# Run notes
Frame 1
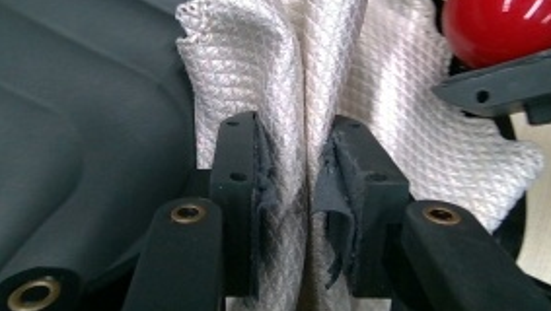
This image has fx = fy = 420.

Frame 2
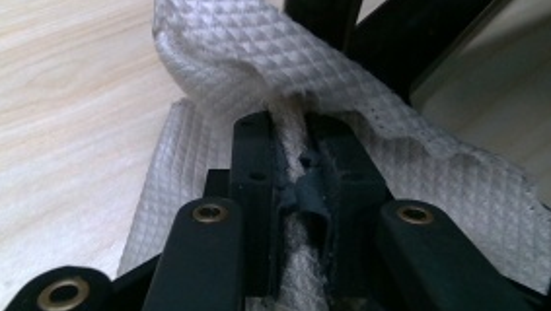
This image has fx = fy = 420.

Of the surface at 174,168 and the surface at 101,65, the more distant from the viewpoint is the surface at 101,65.
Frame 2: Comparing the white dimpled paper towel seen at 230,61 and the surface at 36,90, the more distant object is the surface at 36,90.
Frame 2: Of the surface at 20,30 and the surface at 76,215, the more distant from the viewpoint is the surface at 20,30.
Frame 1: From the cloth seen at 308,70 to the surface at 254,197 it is 34 mm.
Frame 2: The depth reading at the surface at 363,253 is 82 mm.
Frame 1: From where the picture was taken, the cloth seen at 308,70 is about 95 mm away.
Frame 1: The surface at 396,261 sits 71 mm from the camera.
